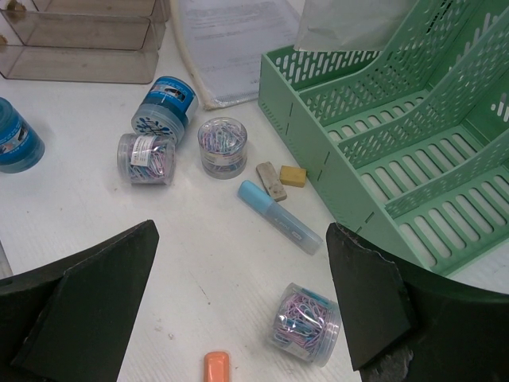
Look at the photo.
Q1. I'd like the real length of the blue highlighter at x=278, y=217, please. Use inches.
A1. About 4.6 inches.

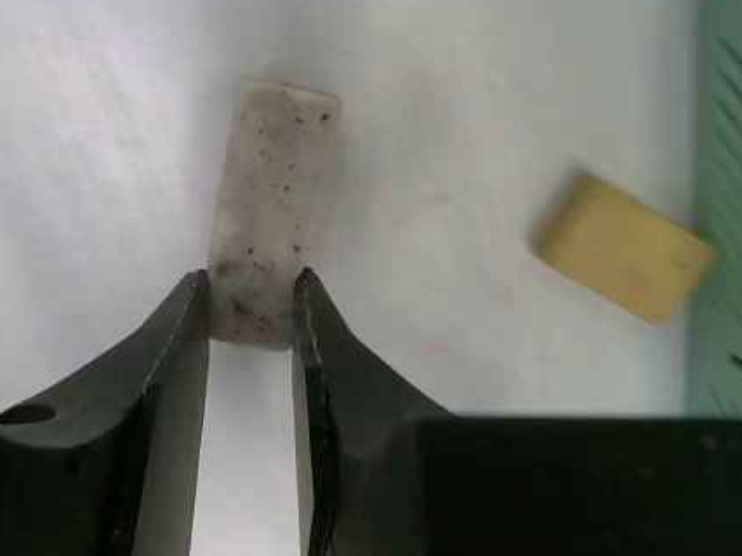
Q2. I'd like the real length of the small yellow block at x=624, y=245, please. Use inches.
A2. About 1.4 inches.

